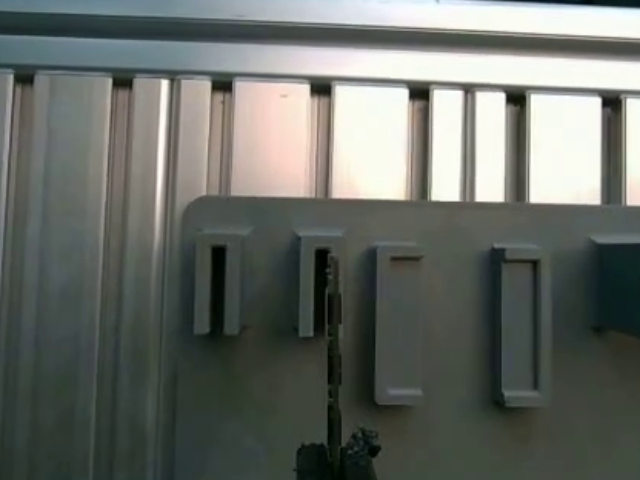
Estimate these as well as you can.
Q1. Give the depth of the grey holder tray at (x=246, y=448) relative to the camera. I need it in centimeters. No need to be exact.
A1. 23

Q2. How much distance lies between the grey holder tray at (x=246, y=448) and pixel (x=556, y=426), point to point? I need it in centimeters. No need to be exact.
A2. 12

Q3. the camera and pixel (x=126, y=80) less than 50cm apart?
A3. yes

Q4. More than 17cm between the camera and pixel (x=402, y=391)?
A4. yes

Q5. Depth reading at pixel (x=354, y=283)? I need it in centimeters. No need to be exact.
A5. 24

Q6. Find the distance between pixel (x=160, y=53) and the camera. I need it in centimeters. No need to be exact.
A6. 24

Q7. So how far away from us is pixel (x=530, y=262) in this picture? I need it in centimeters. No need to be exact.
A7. 23

